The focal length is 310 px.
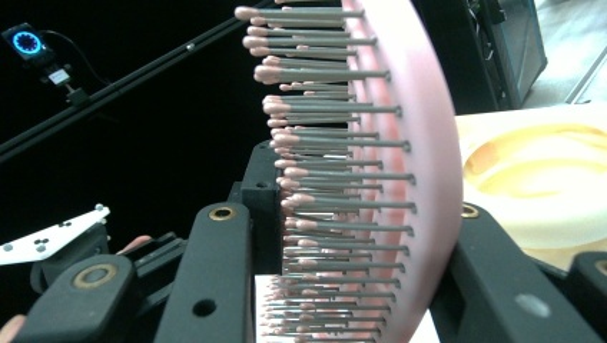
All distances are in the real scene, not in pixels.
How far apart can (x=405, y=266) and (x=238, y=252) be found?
37 millimetres

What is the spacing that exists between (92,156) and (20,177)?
7.40 inches

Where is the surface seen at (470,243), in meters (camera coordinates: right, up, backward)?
(0.035, -0.015, -0.065)

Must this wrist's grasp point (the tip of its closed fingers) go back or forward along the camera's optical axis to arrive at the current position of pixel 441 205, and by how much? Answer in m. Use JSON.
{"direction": "back", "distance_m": 0.052}

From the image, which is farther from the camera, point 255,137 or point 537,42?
point 537,42

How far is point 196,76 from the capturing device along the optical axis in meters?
1.089

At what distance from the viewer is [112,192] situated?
1.058 m

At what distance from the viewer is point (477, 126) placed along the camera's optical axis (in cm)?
44.8

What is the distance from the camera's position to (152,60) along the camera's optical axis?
3.283ft

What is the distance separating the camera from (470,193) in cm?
19.3

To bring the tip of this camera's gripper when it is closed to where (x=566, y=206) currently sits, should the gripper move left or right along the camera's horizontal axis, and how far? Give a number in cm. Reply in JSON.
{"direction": "right", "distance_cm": 12.5}

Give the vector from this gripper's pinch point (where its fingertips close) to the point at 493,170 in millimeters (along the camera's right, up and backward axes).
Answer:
(131, 7, -116)

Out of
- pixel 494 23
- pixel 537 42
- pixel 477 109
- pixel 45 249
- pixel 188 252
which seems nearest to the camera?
pixel 188 252

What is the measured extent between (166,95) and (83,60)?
24.4 centimetres

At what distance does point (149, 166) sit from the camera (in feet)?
3.587

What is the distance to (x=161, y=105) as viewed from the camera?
106.2cm

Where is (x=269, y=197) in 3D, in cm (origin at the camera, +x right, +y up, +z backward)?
(-0.9, -0.7, -8.1)

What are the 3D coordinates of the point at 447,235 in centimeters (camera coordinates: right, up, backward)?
(2.9, -1.3, -6.2)

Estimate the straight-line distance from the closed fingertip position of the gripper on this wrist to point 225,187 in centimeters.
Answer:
115.2

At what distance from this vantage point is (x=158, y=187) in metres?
1.122

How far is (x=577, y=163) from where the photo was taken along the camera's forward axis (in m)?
0.198

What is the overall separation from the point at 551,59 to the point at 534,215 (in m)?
2.384

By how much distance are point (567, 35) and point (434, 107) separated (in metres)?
2.853

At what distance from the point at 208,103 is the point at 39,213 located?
633 mm

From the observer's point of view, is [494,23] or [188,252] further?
[494,23]

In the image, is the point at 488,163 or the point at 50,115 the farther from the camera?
the point at 50,115

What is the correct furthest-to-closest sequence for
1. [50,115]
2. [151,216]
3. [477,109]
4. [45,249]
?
[477,109]
[151,216]
[50,115]
[45,249]
